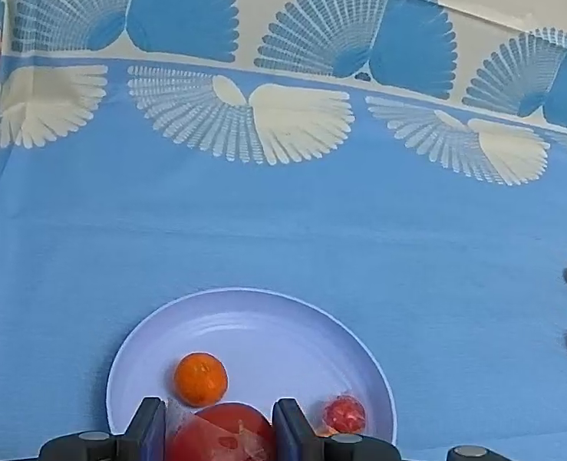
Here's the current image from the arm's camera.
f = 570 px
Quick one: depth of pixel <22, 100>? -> 23.6 inches
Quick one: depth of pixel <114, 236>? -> 19.3 inches
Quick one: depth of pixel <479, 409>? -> 16.9 inches
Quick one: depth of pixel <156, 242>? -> 19.6 inches
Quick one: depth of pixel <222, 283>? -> 18.8 inches
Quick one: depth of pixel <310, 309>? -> 17.4 inches
